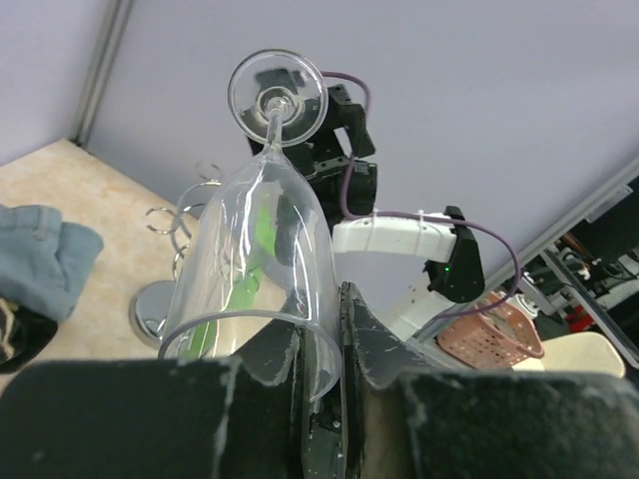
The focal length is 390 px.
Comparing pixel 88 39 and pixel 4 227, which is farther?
pixel 88 39

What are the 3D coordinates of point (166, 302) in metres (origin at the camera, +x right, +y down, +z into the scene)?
(-0.287, 0.114, 0.706)

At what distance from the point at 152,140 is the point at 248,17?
36.4 cm

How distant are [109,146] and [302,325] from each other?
1013 mm

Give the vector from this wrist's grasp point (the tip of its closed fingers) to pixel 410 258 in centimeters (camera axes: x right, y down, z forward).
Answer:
(22.1, 2.9, 85.6)

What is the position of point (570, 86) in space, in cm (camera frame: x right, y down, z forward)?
(47.5, -29.7, 74.4)

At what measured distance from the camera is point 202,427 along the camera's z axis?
34mm

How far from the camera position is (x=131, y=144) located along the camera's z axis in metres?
0.928

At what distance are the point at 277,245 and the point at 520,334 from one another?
4.154 ft

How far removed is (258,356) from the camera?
0.080 metres

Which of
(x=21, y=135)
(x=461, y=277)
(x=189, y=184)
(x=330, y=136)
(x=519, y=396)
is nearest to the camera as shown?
(x=519, y=396)

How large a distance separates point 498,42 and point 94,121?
890 mm

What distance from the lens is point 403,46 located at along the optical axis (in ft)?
2.442

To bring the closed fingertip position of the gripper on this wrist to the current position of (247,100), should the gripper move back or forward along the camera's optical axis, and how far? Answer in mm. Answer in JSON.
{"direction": "forward", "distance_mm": 122}

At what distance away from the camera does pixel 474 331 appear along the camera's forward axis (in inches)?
42.37

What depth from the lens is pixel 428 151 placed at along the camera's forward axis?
846mm

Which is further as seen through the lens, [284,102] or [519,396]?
[284,102]

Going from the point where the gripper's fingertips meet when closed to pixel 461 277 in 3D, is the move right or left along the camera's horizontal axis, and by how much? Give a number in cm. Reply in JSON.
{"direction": "right", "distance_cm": 19.5}

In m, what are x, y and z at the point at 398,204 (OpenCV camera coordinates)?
(0.175, -0.085, 0.921)

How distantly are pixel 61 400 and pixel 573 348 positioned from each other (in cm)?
271.3

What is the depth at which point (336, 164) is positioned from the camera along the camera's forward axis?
1.460 ft

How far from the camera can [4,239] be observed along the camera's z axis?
59.6 centimetres

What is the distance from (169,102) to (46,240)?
1.336ft

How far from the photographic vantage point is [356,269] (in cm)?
104.4

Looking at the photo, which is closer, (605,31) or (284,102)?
(284,102)

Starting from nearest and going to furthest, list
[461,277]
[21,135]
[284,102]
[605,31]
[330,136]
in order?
1. [284,102]
2. [330,136]
3. [461,277]
4. [605,31]
5. [21,135]

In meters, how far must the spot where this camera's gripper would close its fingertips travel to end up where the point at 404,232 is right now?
0.405
